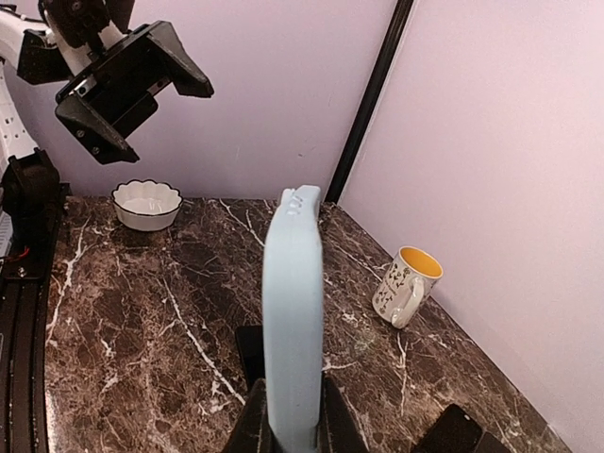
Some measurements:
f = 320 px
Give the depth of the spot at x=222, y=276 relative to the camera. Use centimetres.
approx. 51.9 centimetres
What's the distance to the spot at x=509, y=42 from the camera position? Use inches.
approx. 19.5 inches
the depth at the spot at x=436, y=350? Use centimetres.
approx. 50.8 centimetres
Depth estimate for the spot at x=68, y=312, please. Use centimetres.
approx. 34.8 centimetres
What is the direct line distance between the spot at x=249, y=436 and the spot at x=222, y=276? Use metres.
approx. 0.470 metres
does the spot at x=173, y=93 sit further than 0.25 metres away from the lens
yes
